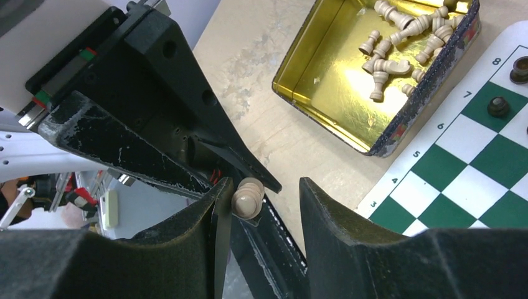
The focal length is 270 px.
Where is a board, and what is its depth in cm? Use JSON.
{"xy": [453, 183], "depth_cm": 26.6}
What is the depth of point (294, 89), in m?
0.40
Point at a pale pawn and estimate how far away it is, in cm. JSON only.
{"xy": [367, 46], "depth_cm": 32.0}
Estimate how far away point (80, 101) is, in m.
0.10
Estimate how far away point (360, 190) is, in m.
0.33
